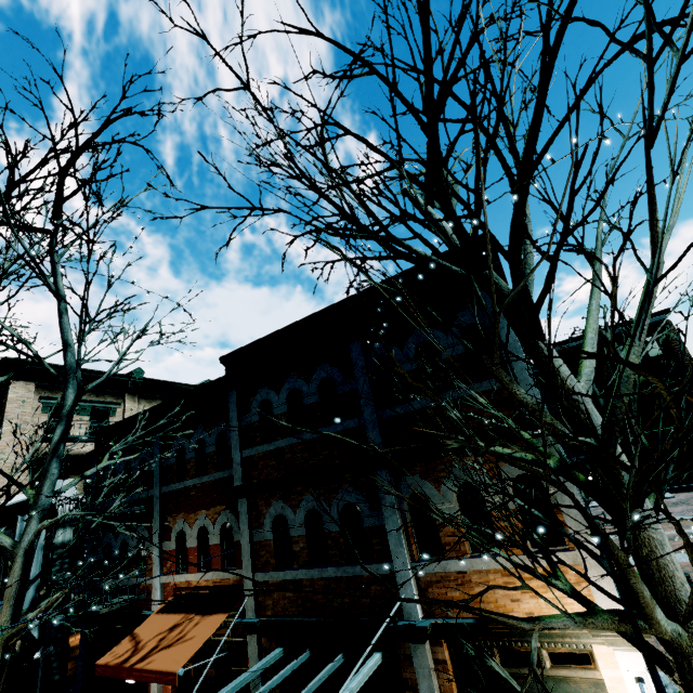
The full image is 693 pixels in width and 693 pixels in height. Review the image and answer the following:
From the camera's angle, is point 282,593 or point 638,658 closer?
point 638,658

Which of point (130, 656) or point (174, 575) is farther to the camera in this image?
point (174, 575)

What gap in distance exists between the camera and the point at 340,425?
770 cm

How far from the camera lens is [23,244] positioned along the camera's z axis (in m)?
7.70

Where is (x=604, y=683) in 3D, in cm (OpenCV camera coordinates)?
(365, 477, 490)

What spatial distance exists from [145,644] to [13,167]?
450 inches

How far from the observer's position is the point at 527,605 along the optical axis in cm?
537

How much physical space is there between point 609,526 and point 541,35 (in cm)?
2892

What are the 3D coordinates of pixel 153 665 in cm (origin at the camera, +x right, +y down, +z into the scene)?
(-406, 669, 727)

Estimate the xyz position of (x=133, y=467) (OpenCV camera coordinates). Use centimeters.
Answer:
(-758, 430, 1234)

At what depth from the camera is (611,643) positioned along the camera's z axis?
15.3 ft

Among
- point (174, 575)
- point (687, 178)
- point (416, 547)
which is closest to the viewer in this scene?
point (687, 178)

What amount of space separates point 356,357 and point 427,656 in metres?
5.42

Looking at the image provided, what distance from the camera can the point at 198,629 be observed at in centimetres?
796

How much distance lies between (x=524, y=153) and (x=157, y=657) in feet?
35.6

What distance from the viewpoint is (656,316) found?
106 ft

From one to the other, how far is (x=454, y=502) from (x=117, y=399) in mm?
20694

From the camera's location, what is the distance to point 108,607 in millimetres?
9516

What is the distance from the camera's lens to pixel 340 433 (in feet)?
25.4

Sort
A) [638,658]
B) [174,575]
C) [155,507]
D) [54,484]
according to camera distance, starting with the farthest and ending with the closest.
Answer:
[155,507] > [174,575] > [54,484] > [638,658]

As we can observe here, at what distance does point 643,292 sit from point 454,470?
506 centimetres

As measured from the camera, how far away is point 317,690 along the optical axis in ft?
22.8
